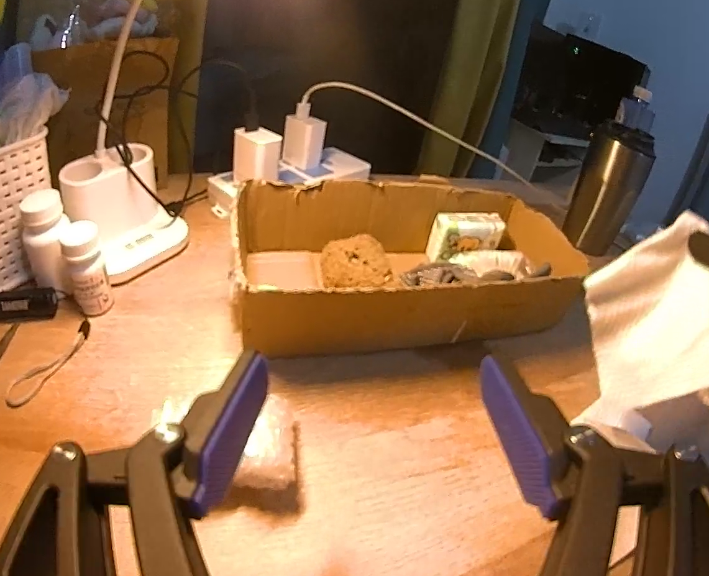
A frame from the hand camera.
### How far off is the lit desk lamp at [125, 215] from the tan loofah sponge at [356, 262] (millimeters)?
200

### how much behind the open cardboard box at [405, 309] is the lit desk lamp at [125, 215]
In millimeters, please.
56

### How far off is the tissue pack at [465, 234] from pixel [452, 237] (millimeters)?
13

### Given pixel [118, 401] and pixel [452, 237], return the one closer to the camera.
pixel [118, 401]

